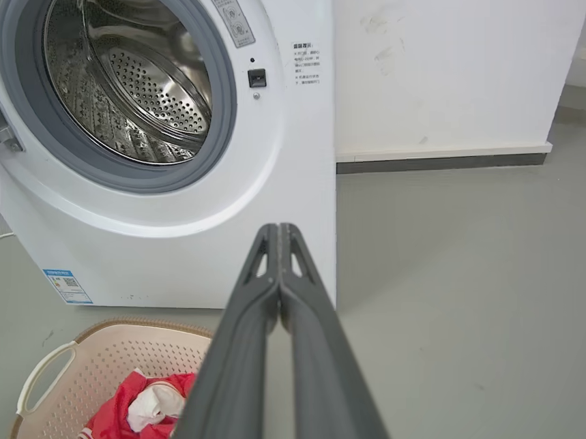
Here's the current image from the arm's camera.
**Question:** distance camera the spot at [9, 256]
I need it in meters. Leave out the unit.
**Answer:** 0.972

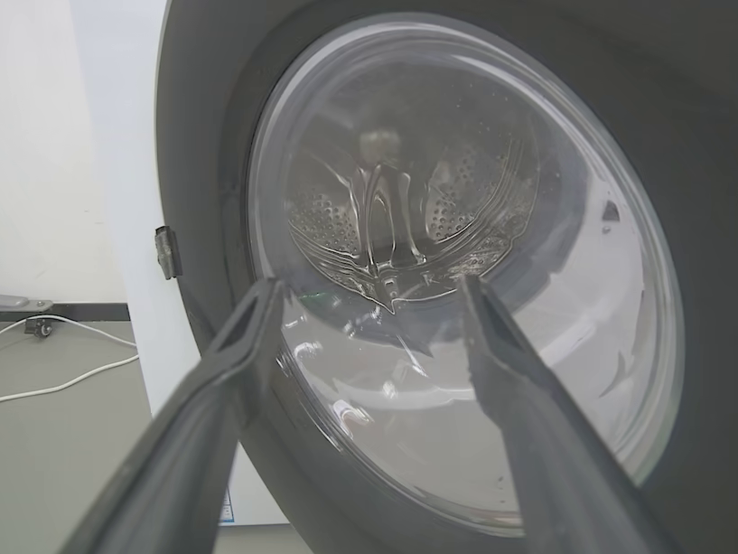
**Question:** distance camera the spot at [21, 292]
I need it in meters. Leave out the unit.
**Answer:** 1.100

